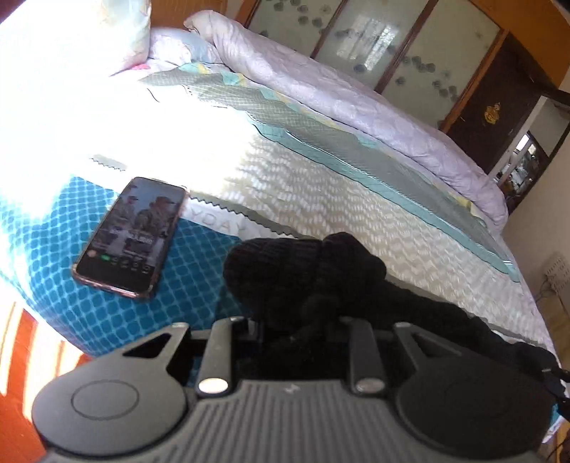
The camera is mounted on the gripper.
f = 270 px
Locate a rolled lilac quilt with one point. 338,96
What's the camera depth reading for the point at 157,364 in inches? Roughly 2.5 inches
How far does the point at 371,121 sit from the phone at 132,235 in inches? Roughly 40.8 inches
